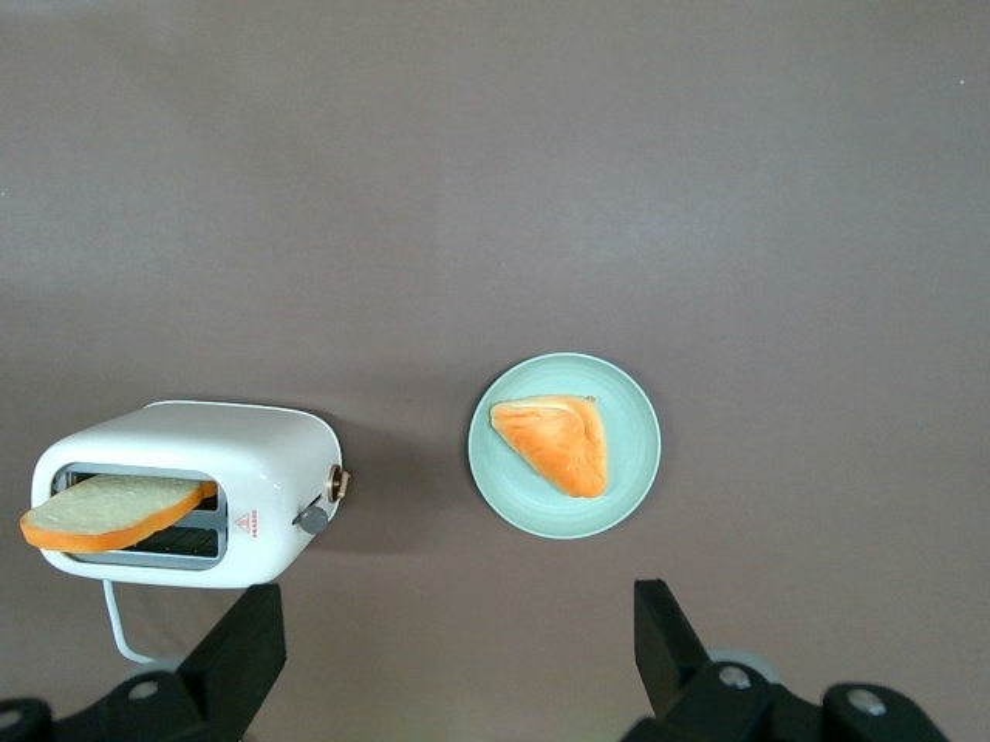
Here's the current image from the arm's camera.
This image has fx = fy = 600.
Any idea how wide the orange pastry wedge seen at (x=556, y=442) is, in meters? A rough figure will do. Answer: 0.10 m.
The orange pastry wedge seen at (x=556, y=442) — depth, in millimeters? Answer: 596 mm.
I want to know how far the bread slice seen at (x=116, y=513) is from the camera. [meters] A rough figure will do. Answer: 0.45 m.
